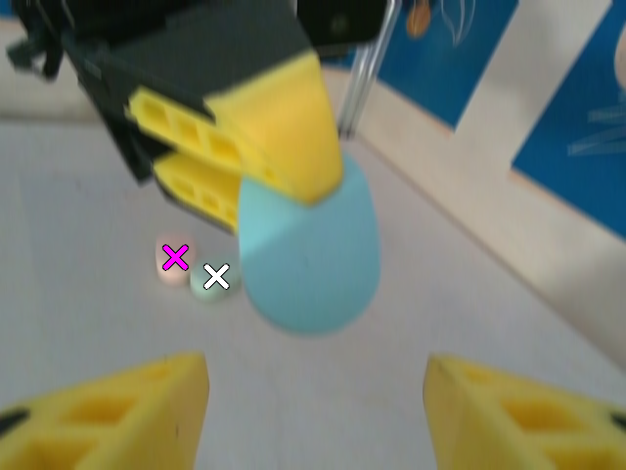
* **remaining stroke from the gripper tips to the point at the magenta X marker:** 27.3 cm
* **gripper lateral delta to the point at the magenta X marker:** left by 14.4 cm
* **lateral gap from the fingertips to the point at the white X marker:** left by 10.0 cm
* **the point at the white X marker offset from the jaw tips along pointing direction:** 26.1 cm
